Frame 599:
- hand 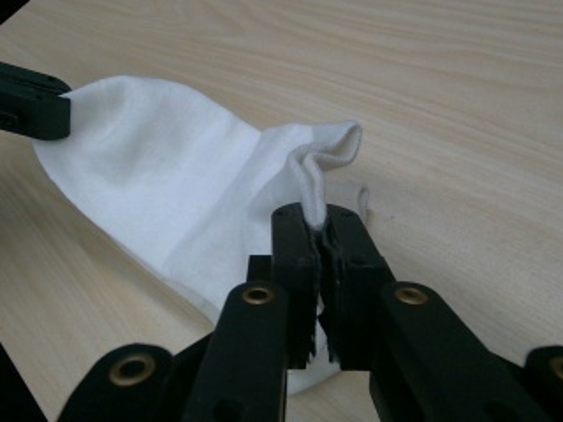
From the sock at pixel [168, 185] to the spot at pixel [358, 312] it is 12.8 centimetres.
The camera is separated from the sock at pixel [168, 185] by 17.8 centimetres.
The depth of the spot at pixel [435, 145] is 18.2 centimetres.
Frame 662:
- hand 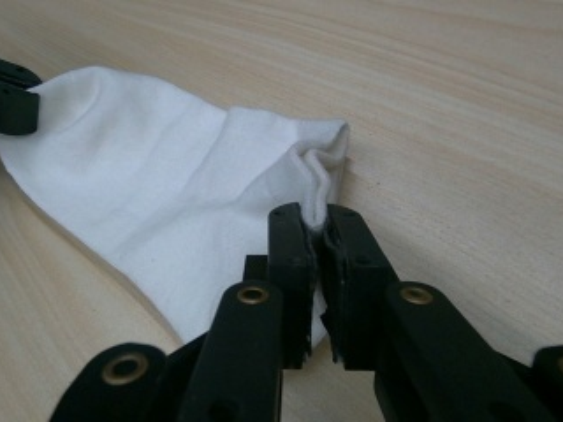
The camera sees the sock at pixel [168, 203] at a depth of 15.2 centimetres.
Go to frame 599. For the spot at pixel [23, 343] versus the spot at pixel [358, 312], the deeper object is the spot at pixel [23, 343].
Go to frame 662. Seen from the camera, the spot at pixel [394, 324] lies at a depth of 6.4 centimetres.
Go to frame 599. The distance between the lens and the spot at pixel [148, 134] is 17.7 centimetres.
